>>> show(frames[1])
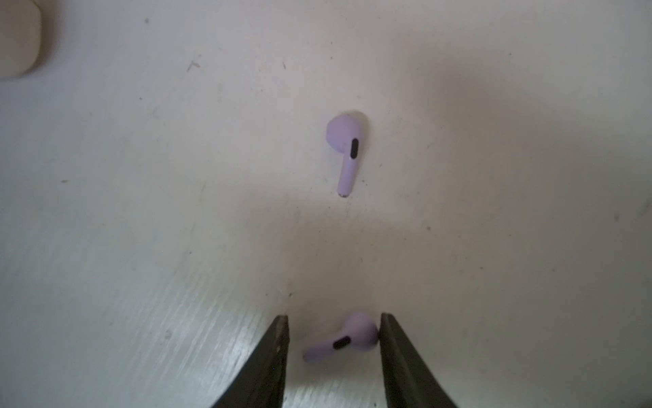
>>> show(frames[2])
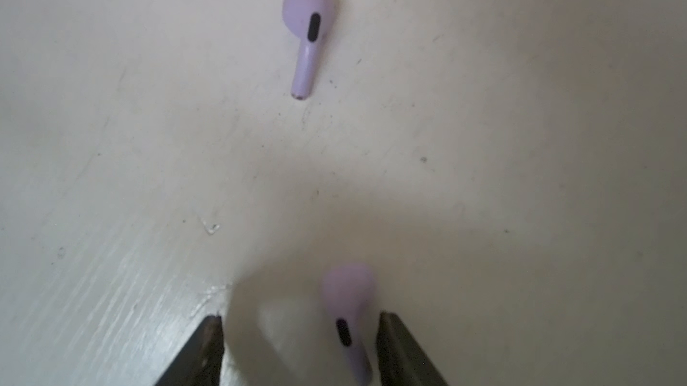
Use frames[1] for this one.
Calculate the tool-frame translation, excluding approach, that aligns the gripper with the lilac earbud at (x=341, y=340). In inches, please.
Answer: 0.2 inches right, 0.4 inches down.
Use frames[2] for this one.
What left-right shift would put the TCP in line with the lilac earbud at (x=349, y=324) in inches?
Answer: 0.6 inches right.
